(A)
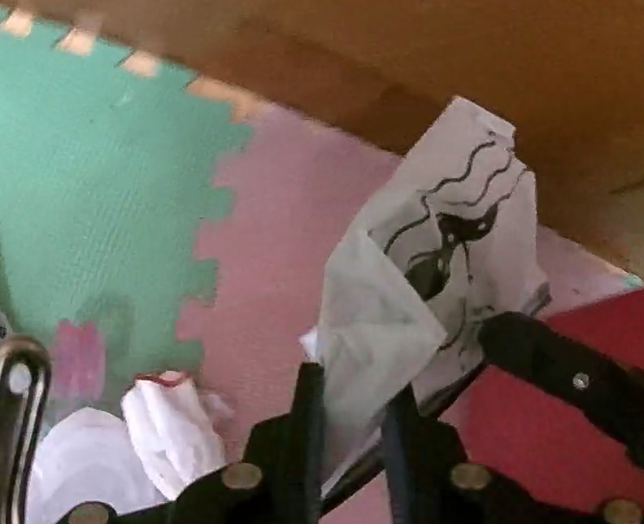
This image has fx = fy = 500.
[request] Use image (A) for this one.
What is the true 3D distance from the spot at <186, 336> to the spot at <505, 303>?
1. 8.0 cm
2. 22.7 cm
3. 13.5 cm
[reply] 2
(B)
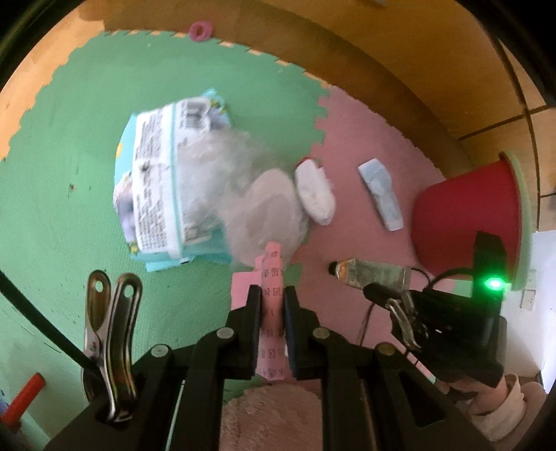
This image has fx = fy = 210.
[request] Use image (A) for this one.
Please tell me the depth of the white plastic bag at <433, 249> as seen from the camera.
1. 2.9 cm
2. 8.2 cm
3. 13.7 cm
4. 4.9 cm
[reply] 3
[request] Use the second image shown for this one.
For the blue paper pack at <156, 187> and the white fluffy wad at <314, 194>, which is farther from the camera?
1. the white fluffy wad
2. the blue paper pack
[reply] 1
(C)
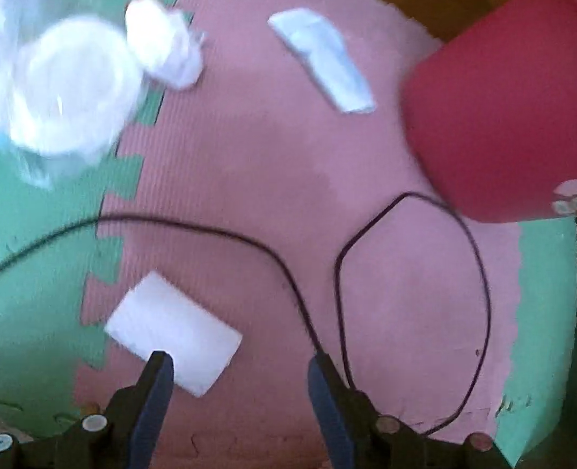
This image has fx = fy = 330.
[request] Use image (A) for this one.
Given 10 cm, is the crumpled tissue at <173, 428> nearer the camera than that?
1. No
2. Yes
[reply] 1
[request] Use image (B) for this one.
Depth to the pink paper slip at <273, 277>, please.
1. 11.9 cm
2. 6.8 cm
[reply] 1
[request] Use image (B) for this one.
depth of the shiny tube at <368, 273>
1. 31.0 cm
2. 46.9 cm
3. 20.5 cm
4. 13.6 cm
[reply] 3
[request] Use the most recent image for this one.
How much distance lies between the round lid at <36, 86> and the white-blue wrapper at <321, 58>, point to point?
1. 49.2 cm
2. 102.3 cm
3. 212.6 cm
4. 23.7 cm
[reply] 4
